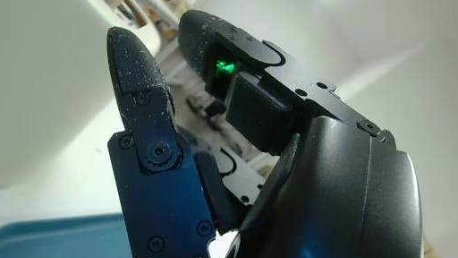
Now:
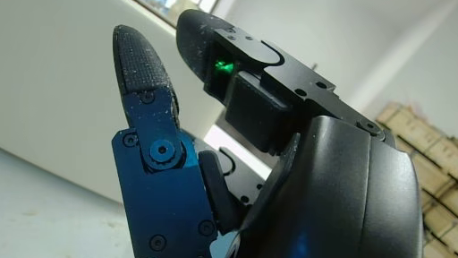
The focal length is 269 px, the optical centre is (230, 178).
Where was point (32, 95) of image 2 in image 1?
out of view
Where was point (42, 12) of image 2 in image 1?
out of view
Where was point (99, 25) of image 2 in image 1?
out of view
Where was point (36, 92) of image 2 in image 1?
out of view
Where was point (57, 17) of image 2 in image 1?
out of view
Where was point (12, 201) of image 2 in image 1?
out of view
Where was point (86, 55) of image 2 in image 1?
out of view
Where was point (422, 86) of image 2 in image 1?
hidden
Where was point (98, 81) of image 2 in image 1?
out of view
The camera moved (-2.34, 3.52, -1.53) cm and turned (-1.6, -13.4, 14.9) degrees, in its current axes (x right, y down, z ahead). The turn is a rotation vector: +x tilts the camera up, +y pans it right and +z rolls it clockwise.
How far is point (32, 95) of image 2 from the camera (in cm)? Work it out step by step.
Same point in image 1: out of view, so can't triangulate
Depth ≈ 20.1 cm
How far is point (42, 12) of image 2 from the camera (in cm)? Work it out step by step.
Same point in image 1: out of view, so can't triangulate
Depth ≈ 17.1 cm
